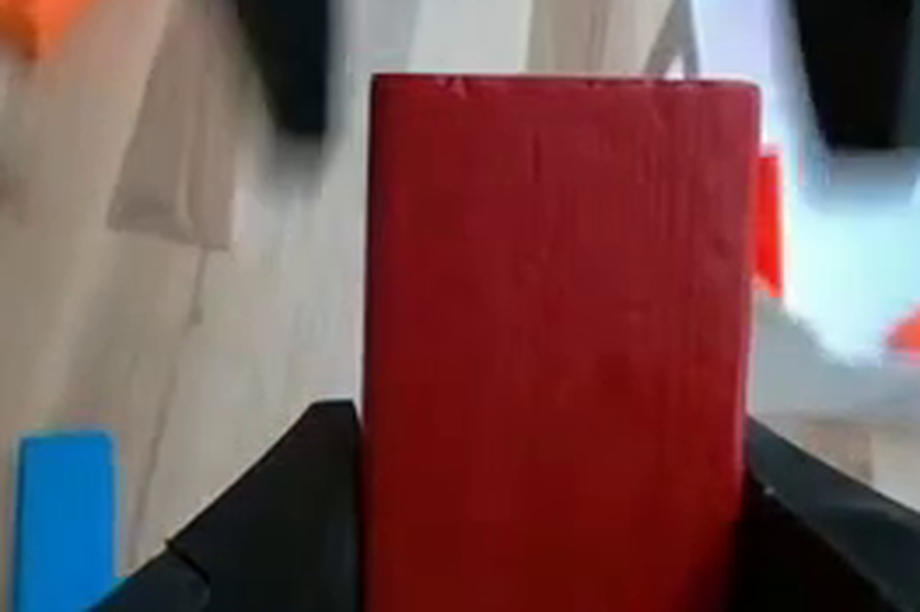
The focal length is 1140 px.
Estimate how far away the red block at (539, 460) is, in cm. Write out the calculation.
True size ~ 3.0 cm
Edges: (363, 454), (744, 467)
Size in the image = sqrt((744 - 363)**2 + (467 - 454)**2) = 381 px
Depth = focal length * true size / size in the image = 1140 * 3.0 / 381 = 9.0 cm
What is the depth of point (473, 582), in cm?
9.0
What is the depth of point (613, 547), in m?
0.090
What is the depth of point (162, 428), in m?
0.335
